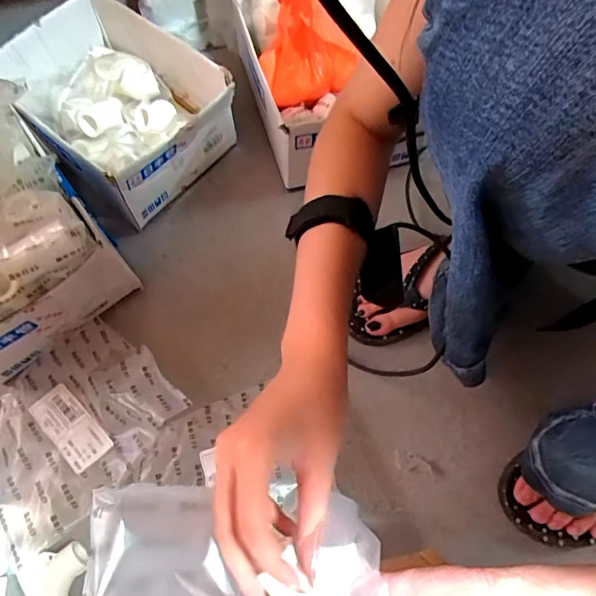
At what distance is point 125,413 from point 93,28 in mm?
562

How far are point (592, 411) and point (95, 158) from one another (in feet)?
2.04

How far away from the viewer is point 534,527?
0.45 meters

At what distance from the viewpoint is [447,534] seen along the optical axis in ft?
1.50

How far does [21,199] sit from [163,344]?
8.51 inches

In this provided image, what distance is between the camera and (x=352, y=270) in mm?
328

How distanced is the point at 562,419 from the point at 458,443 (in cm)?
11.7

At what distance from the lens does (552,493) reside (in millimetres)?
402

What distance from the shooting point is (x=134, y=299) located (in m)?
0.56

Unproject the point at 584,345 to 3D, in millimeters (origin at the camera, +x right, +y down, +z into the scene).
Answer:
(324, 54, 523)

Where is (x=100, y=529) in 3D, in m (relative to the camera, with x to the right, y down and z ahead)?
(-0.100, 0.117, 0.224)

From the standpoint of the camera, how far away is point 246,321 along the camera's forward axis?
56.6cm

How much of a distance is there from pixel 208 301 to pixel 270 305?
0.260ft

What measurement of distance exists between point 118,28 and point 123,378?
1.665ft

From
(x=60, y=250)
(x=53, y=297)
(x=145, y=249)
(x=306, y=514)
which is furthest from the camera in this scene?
(x=145, y=249)

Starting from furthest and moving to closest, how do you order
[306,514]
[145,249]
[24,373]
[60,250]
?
[145,249], [24,373], [60,250], [306,514]

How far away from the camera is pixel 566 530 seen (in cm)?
43.7

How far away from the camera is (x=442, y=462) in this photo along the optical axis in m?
0.49

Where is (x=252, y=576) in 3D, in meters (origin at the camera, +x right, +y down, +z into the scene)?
(-0.025, 0.155, 0.250)

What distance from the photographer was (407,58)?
0.24 metres

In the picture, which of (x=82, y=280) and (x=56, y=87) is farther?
(x=56, y=87)

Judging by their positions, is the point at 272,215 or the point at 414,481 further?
the point at 272,215

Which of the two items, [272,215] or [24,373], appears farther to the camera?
[272,215]
